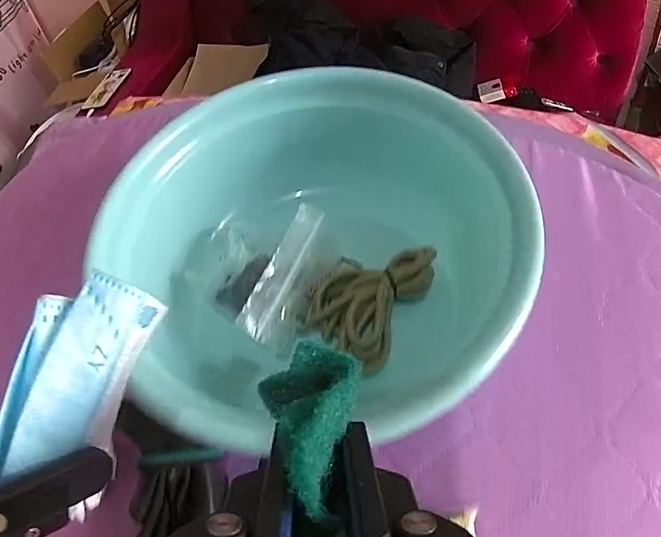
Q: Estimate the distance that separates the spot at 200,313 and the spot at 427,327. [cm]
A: approx. 16.4 centimeters
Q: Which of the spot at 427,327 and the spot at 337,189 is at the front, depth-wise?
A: the spot at 427,327
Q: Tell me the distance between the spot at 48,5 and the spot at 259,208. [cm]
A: approx. 151.5 centimeters
